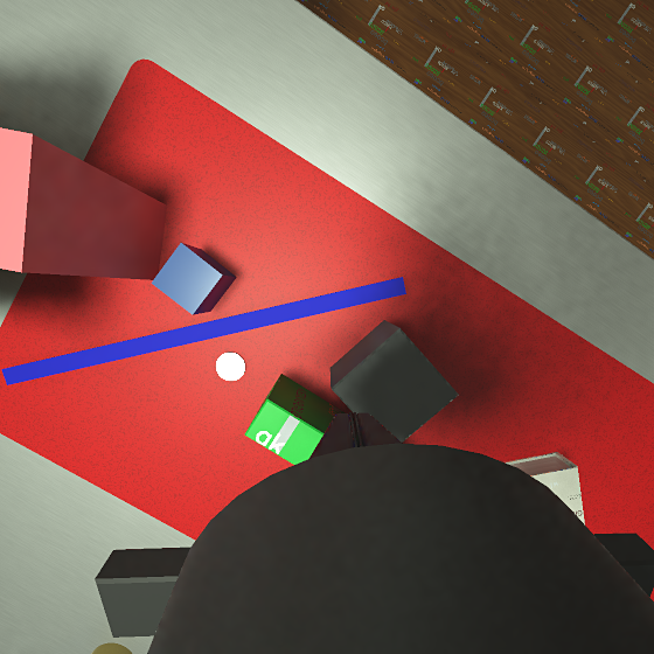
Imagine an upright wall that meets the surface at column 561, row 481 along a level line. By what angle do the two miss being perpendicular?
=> Around 0°.
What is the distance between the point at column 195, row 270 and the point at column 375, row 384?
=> Around 11.8 cm.
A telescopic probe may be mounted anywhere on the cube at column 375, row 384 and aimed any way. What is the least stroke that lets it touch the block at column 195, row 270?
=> Around 8.5 cm.
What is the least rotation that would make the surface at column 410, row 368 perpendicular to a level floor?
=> Around 90°.
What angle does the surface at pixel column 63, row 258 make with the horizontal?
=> Around 90°.
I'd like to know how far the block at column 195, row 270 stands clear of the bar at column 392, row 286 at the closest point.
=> Around 0.6 cm.
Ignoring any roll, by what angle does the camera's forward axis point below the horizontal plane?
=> Around 83°.
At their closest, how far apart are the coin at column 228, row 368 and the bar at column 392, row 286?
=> Around 1.2 cm.
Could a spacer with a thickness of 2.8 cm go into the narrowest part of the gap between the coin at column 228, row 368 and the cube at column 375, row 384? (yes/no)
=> Yes.
